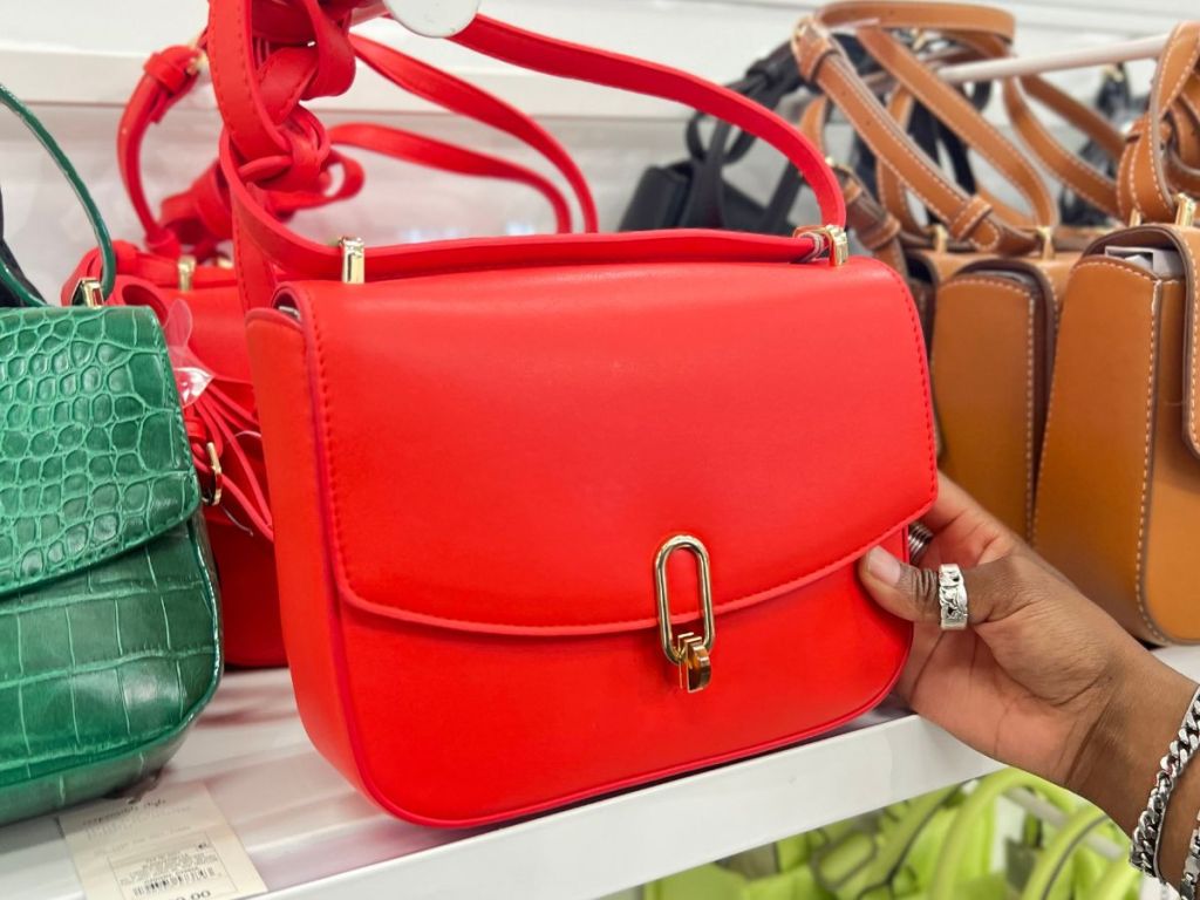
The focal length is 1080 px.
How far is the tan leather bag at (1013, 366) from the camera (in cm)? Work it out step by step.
Edges: (1089, 230), (1024, 537)
Physical span ≈ 20.1 cm
Span in pixels = √((1089 - 1024)² + (537 - 230)²) = 314 px
Depth = focal length · physical span / span in pixels = 1080 · 20.1 / 314 = 69.1 cm
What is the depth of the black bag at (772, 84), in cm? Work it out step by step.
Edges: (619, 227), (968, 150)
Physical span ≈ 27.1 cm
Span in pixels = √((968 - 619)² + (227 - 150)²) = 357 px
Depth = focal length · physical span / span in pixels = 1080 · 27.1 / 357 = 82.0 cm
